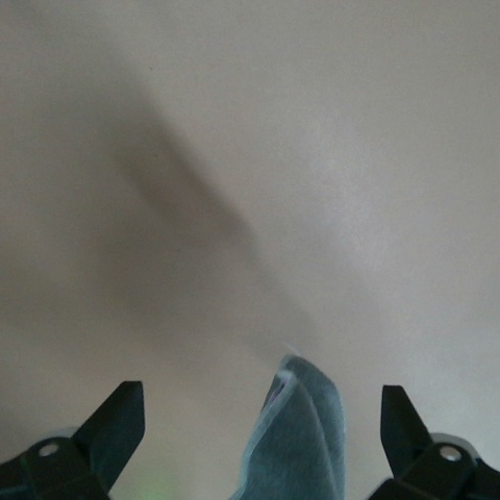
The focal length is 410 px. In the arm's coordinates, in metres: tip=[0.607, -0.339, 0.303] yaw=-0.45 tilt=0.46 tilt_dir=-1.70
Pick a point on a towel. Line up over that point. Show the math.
Towel: pixel (302, 439)
Where the gripper would land: (232, 172)
Offset right in the picture ≈ 0.023 m
Offset up in the picture ≈ -0.070 m
Picture right, in the arm's axes = (cos(yaw), sin(yaw)) = (cos(-0.45), sin(-0.45)) = (0.900, -0.435)
Picture up, in the arm's axes = (-sin(yaw), cos(yaw)) = (0.435, 0.900)
Move = offset right × picture right + offset up × picture up = 0.023 × (0.900, -0.435) + (-0.070) × (0.435, 0.900) = (-0.010, -0.073) m
Goal = tip + move = (0.607, -0.339) + (-0.010, -0.073) = (0.597, -0.412) m
Distance to move = √((-0.010)² + (-0.073)²) = 0.074 m
Lined up already (within 0.02 m)? 0.074 ≥ 0.02, so no
